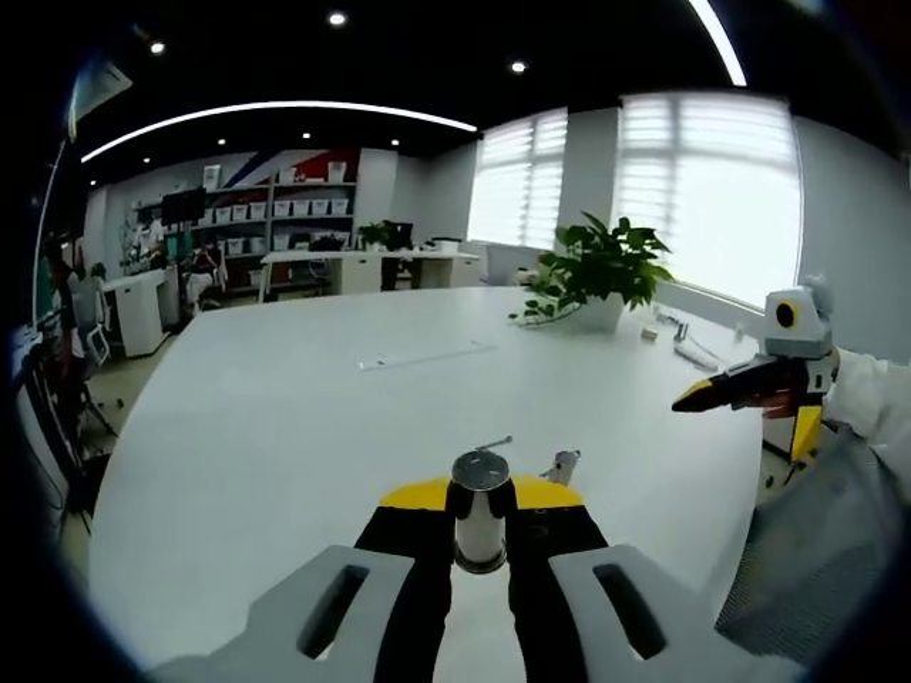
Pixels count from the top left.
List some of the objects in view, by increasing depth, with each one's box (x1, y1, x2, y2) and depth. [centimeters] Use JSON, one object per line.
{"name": "green potted plant", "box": [510, 212, 673, 332], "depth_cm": 78.2}
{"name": "white office desk", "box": [259, 250, 481, 303], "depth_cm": 260.7}
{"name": "green potted plant", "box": [359, 221, 391, 250], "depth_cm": 302.3}
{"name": "white storage bin", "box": [226, 238, 245, 256], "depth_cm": 355.8}
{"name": "white storage bin", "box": [249, 202, 266, 221], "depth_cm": 355.9}
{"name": "white storage bin", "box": [273, 201, 290, 218], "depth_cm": 373.1}
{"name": "white storage bin", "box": [293, 199, 310, 216], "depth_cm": 390.9}
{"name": "white storage bin", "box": [327, 162, 347, 184], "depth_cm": 398.5}

